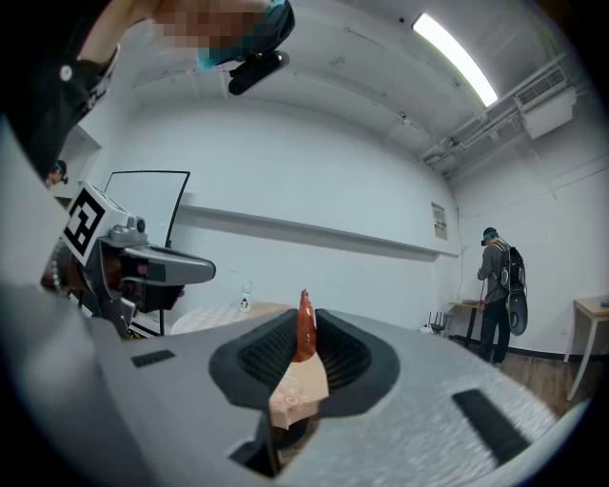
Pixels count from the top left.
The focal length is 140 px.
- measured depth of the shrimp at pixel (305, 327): 0.10 metres.
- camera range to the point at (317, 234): 1.40 metres.
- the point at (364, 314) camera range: 1.34 metres.
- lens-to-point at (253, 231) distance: 1.30 metres.
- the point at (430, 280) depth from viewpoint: 1.58 metres.
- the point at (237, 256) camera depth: 1.23 metres.
